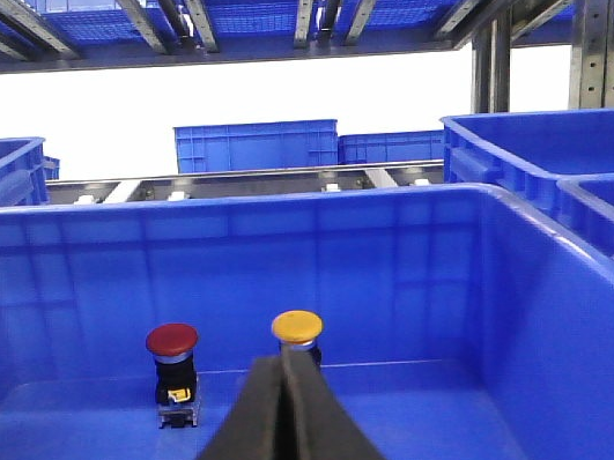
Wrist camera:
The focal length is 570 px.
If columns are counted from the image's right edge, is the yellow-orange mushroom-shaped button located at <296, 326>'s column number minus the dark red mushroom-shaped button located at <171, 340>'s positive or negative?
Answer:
negative
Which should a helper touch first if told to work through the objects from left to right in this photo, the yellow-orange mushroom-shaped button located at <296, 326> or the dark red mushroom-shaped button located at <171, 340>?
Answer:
the dark red mushroom-shaped button
